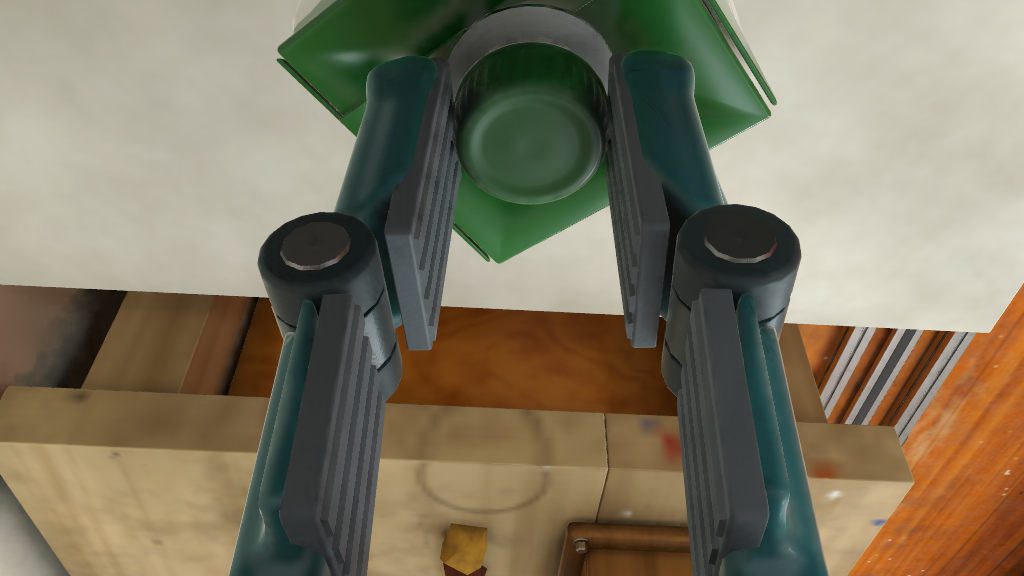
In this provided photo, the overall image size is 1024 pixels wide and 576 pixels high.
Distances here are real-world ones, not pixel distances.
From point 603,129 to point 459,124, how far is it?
0.024m

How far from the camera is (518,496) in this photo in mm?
561

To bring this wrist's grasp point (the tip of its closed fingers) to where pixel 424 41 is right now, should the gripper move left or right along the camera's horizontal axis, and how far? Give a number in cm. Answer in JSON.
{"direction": "left", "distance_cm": 1.9}

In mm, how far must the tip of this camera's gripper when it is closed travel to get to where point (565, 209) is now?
41

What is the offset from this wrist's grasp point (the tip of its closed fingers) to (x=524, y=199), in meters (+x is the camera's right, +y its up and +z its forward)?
(-0.001, -0.004, 0.012)

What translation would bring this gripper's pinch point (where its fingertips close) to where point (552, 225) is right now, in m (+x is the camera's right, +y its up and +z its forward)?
(0.006, -0.006, 0.044)

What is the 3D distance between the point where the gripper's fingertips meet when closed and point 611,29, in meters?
0.032

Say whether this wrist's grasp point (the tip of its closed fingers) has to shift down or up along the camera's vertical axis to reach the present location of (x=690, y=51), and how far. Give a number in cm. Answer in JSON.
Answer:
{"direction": "up", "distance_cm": 2.3}

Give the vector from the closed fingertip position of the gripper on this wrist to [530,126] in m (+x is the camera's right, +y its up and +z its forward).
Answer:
(0.000, 0.007, 0.002)

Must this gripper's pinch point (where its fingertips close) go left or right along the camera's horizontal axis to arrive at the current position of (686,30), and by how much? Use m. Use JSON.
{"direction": "right", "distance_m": 0.028}

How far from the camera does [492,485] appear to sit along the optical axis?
55.2 cm

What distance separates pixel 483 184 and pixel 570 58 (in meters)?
0.026

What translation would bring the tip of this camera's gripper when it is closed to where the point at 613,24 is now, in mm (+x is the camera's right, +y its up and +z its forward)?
(15, 27, 11)

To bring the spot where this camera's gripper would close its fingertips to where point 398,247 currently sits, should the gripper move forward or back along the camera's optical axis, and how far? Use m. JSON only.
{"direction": "back", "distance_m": 0.026}

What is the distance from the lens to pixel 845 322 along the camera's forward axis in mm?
522

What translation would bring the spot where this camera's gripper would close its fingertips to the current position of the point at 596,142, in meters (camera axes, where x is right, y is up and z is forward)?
(0.011, 0.005, 0.004)

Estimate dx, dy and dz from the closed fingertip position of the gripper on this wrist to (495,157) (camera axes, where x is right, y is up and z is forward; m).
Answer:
(-0.006, 0.003, 0.006)

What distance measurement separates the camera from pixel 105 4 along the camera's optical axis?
1.250 ft

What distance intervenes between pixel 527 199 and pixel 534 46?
0.086 ft

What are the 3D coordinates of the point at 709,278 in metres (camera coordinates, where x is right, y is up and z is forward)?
(0.023, 0.001, 0.098)
